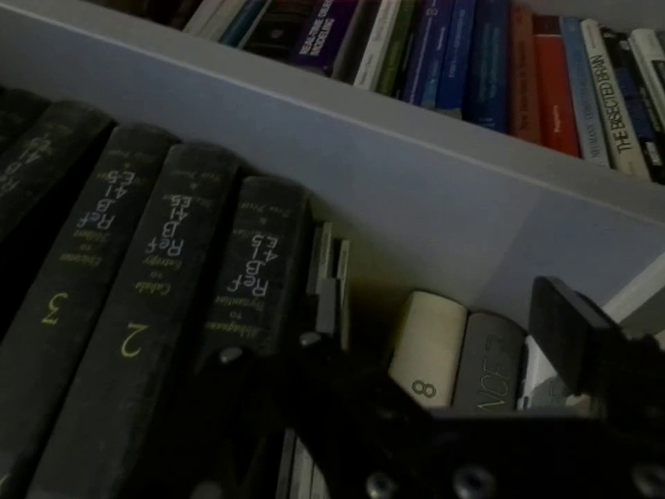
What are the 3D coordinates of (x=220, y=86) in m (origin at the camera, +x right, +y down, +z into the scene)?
(-0.060, -0.087, 0.256)

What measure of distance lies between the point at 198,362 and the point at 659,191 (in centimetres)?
23.2

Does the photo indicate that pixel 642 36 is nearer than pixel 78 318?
No

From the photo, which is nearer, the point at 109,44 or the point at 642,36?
the point at 109,44

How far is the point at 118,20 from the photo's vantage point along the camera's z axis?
0.895 feet

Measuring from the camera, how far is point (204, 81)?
25.8cm

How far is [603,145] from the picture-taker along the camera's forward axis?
41.3 centimetres

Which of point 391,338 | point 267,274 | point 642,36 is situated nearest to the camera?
point 267,274

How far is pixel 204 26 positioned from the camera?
498mm

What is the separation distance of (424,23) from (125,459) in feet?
1.536

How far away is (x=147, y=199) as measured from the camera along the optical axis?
286mm

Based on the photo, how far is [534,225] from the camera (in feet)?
0.776

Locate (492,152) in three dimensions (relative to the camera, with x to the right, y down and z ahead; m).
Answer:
(0.076, -0.046, 0.222)

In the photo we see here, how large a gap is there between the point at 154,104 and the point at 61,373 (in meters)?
0.163

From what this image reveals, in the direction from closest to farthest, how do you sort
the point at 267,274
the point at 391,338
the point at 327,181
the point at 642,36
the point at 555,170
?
the point at 555,170, the point at 267,274, the point at 327,181, the point at 391,338, the point at 642,36

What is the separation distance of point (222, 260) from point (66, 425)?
0.106 meters

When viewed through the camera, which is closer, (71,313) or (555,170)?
(555,170)

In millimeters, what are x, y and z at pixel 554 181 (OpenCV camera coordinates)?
(102, -31, 213)

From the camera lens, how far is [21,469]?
20.9cm

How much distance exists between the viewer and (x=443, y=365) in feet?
1.009

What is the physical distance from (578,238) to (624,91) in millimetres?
310

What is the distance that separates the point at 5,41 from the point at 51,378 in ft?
0.729

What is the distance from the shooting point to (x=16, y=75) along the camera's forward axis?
13.32 inches
